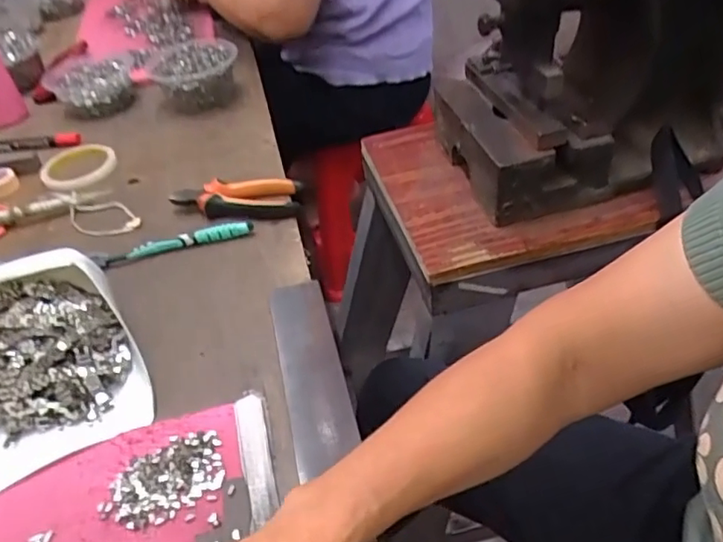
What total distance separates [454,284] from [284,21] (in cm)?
77.1

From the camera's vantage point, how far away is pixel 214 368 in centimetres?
50.0

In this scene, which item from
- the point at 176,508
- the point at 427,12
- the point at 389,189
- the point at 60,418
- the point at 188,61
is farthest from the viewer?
the point at 427,12

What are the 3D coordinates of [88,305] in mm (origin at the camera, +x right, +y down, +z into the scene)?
(-240, 30, 505)

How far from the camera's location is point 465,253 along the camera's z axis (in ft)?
2.048

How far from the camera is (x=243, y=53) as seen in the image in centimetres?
105.9

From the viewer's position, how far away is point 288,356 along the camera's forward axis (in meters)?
0.485

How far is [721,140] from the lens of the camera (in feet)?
2.209

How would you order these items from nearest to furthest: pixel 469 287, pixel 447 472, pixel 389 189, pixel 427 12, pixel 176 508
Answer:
pixel 447 472
pixel 176 508
pixel 469 287
pixel 389 189
pixel 427 12

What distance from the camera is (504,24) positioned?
611mm

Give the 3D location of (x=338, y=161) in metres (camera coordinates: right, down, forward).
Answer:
(-0.053, -0.252, 1.337)

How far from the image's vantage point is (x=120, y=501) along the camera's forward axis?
1.306 ft

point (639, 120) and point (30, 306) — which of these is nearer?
point (30, 306)

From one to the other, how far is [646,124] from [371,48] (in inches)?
26.66

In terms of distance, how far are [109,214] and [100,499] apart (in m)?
0.399

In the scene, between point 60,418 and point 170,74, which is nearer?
point 60,418

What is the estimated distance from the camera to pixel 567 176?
2.069ft

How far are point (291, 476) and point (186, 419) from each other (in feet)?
0.316

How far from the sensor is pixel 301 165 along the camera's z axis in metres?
1.317

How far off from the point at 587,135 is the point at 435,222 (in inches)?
7.21

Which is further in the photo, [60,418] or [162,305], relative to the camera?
[162,305]

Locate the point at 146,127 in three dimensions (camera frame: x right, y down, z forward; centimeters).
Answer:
(-31.4, -20.9, 84.3)

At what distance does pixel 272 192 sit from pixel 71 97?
425 mm
